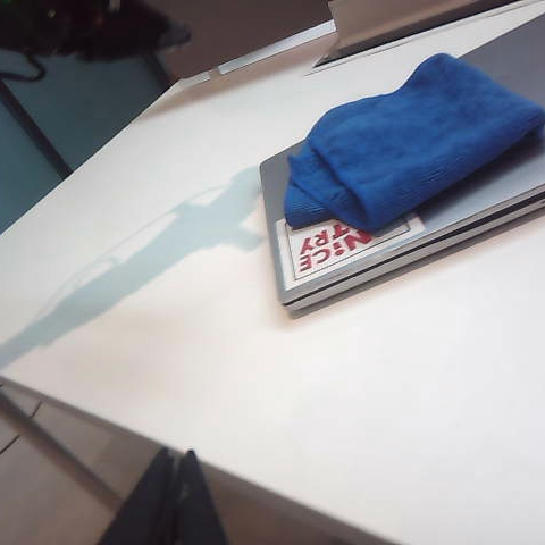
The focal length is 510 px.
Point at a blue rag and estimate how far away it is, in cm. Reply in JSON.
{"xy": [380, 153], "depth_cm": 37.3}
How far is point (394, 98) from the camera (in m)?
0.43
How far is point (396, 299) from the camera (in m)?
0.30
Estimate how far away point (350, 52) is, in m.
0.72
